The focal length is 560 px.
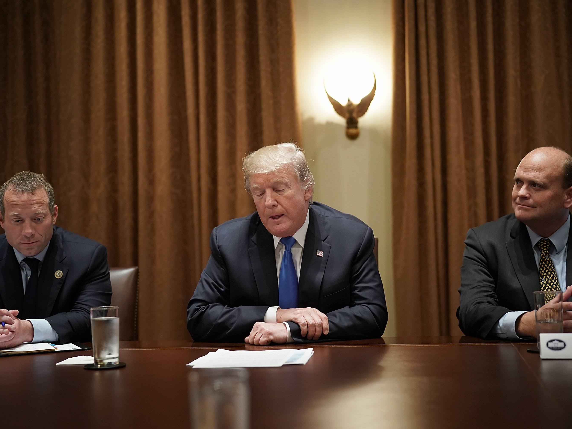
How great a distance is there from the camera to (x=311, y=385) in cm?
128

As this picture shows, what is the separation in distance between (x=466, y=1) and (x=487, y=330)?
2.30 m

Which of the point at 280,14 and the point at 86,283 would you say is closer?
the point at 86,283

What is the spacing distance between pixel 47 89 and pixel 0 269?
1.79 meters

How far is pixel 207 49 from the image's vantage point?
3714 millimetres

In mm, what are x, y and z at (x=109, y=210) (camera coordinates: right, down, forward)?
(-1187, -25, 3777)

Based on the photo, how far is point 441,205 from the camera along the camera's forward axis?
349 cm

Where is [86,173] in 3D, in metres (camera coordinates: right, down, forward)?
(-1.35, -0.28, 3.83)

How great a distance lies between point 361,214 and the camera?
372 cm

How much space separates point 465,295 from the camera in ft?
7.83

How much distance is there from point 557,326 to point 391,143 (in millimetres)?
2140

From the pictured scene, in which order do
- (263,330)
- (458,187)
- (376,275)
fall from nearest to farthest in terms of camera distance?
(263,330), (376,275), (458,187)

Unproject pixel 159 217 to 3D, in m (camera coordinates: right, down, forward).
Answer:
(-0.83, 0.02, 3.68)

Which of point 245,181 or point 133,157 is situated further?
point 133,157

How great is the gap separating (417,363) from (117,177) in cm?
282

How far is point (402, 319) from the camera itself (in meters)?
3.51

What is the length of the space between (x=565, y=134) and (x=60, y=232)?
2.94 meters

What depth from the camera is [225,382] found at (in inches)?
52.4

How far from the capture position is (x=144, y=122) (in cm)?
373

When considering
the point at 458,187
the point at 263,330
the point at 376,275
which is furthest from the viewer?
the point at 458,187

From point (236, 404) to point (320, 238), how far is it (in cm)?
143

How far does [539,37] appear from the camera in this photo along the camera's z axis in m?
3.43
